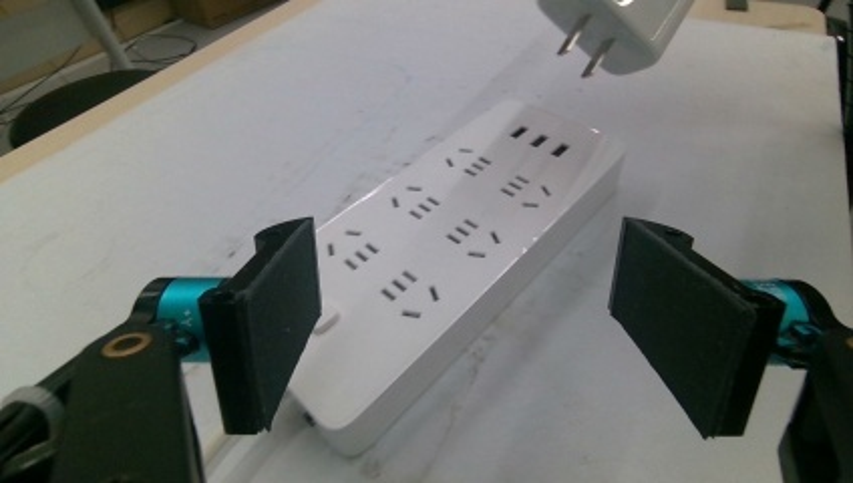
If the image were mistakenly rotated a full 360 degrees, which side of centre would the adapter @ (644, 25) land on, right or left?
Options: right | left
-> right
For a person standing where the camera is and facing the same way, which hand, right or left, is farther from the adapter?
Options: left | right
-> left
